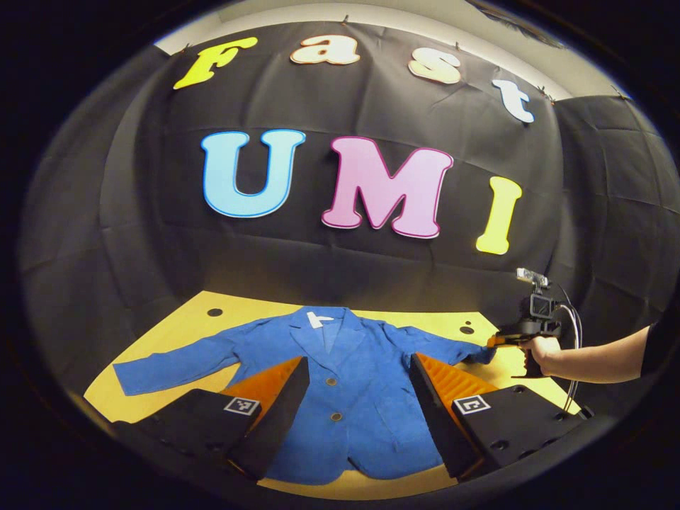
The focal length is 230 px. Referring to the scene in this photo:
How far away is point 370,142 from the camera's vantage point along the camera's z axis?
509 mm

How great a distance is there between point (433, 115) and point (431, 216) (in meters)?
0.341

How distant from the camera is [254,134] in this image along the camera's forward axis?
0.504m

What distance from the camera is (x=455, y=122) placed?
1.566ft

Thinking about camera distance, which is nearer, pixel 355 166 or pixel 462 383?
pixel 462 383

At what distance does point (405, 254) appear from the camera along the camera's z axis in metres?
0.652

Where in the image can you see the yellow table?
(187, 325)

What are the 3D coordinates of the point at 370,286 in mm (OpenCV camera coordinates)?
(95, 114, 708)

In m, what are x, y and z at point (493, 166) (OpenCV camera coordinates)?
(0.458, -0.312, 0.523)

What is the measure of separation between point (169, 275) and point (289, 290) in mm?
511

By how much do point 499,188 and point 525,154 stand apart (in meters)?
0.194

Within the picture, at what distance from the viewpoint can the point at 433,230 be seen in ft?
2.024

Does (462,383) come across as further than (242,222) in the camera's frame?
No

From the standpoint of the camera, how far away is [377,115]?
0.485 metres

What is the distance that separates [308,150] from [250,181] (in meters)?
0.186

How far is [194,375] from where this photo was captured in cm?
32.4

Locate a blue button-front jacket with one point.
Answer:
(346, 397)

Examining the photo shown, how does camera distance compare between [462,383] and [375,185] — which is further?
[375,185]

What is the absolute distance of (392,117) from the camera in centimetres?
48.5
